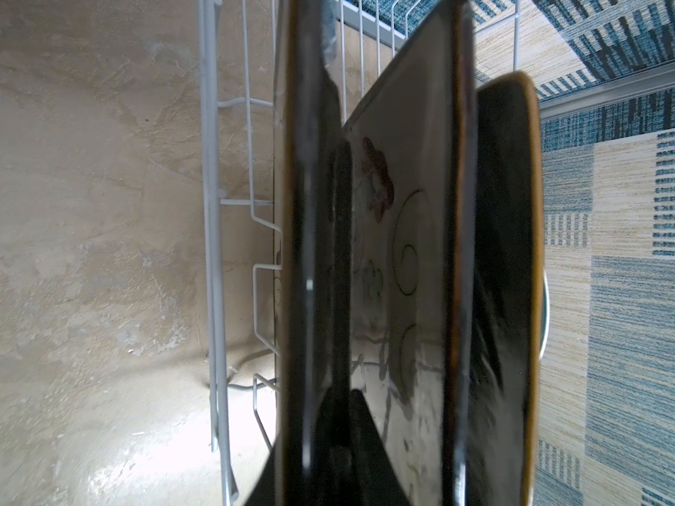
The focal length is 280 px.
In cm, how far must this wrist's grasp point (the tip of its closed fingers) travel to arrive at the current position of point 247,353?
18.9

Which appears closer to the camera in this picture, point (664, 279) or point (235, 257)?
point (235, 257)

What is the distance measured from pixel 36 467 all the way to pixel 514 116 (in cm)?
32.1

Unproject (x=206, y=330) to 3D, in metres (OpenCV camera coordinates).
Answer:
(-0.111, 0.061, 0.238)

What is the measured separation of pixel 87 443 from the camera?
0.632 feet

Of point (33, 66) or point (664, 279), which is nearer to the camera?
point (33, 66)

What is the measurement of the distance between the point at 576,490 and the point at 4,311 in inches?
38.68

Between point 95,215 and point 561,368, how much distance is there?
0.86 meters

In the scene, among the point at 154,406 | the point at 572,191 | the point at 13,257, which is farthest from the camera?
the point at 572,191

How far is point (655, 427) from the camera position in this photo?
1.799 feet

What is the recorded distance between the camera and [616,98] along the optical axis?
552 mm

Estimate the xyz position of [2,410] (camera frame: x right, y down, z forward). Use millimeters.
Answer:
(-202, 89, 166)

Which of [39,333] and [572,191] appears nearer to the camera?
[39,333]

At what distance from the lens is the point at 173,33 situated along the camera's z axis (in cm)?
21.1

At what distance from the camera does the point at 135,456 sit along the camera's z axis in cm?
21.2

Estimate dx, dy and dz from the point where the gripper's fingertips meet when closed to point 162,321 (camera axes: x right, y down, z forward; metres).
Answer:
(-0.133, 0.001, 0.122)

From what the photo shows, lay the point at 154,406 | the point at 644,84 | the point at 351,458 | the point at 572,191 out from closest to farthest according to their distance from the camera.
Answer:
the point at 351,458 → the point at 154,406 → the point at 644,84 → the point at 572,191

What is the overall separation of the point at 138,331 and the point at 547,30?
608mm

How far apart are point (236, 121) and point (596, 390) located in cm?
81.5

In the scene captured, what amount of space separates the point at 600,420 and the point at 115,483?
826mm

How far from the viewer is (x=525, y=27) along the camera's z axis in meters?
0.40

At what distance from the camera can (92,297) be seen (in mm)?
189

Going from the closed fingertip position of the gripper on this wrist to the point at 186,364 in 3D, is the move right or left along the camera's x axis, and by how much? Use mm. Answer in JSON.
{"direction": "left", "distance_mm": 120}

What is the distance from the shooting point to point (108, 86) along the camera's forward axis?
0.19 m

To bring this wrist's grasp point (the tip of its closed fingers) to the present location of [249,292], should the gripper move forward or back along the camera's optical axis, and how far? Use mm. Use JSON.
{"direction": "forward", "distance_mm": 165}

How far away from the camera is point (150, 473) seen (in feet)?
0.72

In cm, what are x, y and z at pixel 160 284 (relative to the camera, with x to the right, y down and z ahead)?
(-13.7, 2.2, 21.5)
